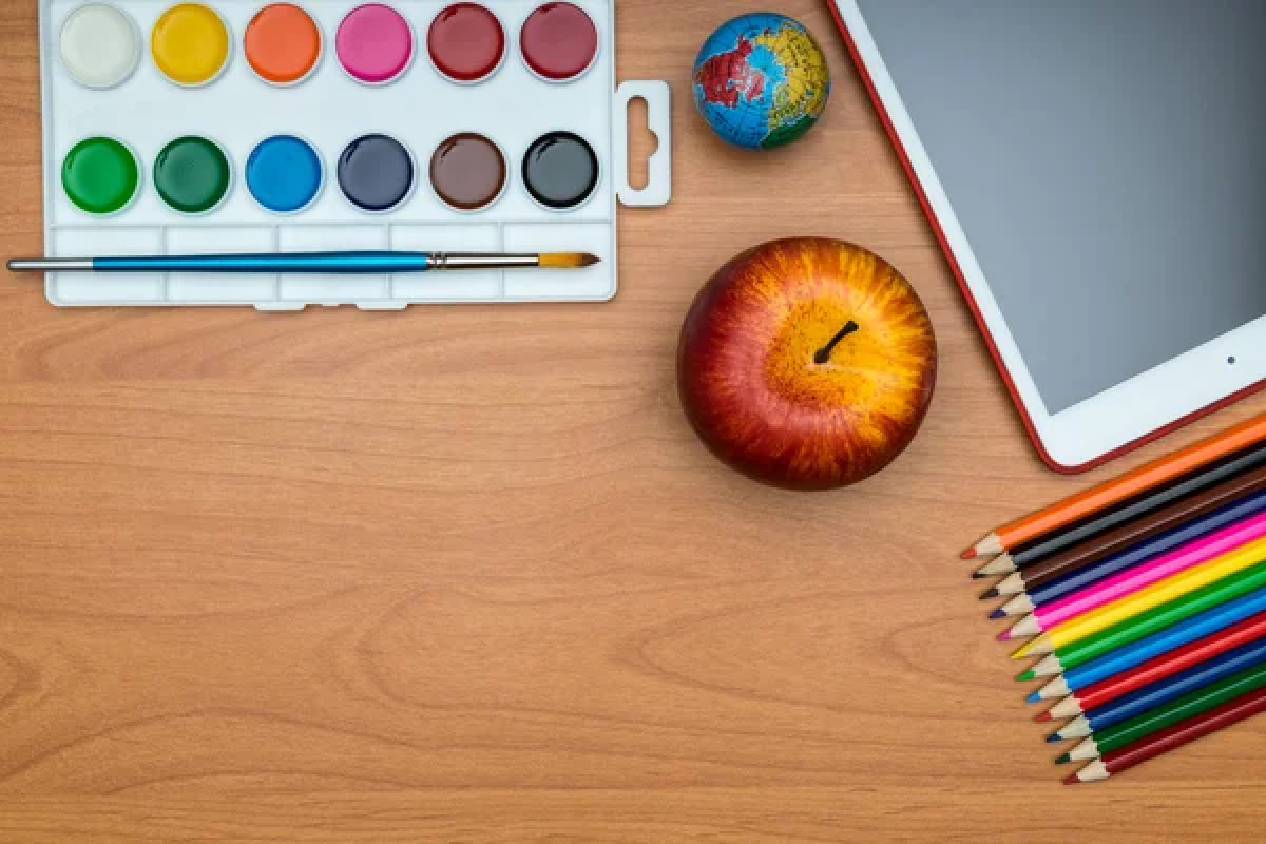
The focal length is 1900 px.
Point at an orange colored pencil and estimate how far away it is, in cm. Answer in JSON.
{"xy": [1121, 488], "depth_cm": 56.3}
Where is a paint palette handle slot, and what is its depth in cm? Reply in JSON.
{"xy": [661, 155], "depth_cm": 56.5}
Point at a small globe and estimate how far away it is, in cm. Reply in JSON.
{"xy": [762, 81], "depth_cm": 53.4}
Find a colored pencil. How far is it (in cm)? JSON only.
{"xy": [1165, 691], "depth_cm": 56.9}
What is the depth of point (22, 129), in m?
0.568
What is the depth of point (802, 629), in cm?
57.1
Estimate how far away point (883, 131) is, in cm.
56.6
